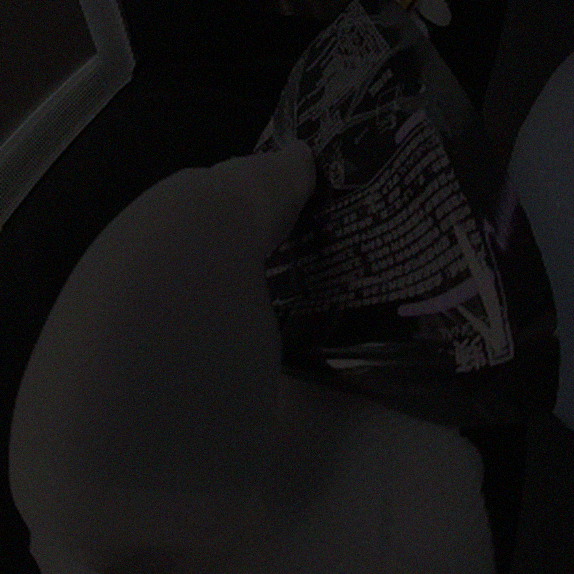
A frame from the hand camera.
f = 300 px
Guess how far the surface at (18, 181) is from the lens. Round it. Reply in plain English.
Estimated at 94 centimeters.
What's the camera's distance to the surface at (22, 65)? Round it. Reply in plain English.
I'd say 77 centimeters.
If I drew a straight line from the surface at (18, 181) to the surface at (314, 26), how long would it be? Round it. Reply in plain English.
Approximately 148 centimeters.
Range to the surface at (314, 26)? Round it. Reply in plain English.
Close to 96 centimeters.
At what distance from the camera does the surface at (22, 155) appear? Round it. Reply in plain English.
Somewhere near 92 centimeters.
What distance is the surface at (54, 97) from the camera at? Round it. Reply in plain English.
99 centimeters or so.
